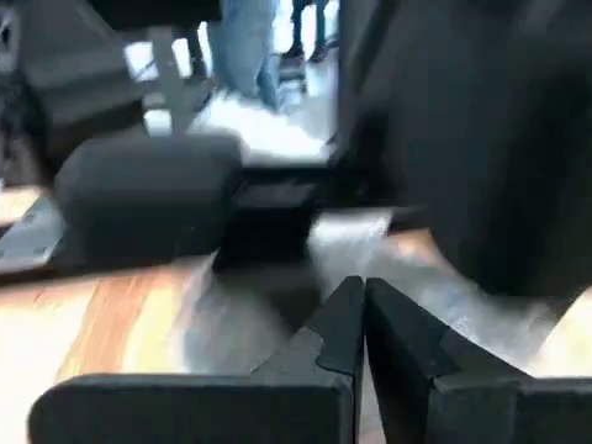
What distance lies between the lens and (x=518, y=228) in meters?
0.054

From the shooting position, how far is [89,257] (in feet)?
0.324

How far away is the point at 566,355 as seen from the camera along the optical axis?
0.753 feet

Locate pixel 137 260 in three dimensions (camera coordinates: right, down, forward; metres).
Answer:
(-0.038, 0.009, 0.100)

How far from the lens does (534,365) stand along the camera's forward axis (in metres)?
0.224

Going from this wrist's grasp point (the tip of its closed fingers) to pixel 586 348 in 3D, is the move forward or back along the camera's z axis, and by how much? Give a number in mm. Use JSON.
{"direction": "forward", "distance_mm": 125}

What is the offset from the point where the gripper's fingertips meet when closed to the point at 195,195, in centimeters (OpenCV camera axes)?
(-4.5, -2.7, -0.8)

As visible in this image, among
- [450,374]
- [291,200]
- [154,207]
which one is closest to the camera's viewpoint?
[450,374]

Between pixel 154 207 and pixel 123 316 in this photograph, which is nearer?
pixel 154 207

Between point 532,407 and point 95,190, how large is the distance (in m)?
0.097

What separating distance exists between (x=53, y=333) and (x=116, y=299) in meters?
0.046

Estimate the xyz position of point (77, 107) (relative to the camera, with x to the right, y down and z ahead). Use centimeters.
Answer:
(-13.9, -7.3, 26.7)

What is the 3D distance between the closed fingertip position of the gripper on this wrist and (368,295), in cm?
1.7

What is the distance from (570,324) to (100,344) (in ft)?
1.054

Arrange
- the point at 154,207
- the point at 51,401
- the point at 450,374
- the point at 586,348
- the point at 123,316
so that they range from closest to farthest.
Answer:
the point at 51,401
the point at 450,374
the point at 154,207
the point at 586,348
the point at 123,316

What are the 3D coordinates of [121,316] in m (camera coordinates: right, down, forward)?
(-0.129, 0.070, 0.309)

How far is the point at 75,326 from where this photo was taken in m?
0.306

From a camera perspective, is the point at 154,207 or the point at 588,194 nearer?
the point at 588,194

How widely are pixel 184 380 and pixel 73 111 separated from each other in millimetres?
280

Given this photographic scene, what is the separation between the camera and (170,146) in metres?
0.105

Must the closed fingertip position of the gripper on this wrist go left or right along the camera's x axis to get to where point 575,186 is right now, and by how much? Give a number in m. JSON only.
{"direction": "right", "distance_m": 0.018}

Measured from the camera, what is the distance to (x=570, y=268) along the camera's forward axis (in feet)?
0.190

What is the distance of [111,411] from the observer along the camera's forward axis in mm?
35

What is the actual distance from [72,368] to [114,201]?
22.5 cm

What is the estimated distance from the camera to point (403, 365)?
2.73 inches

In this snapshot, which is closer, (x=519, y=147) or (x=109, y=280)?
(x=519, y=147)

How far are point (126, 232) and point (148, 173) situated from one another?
0.049 feet
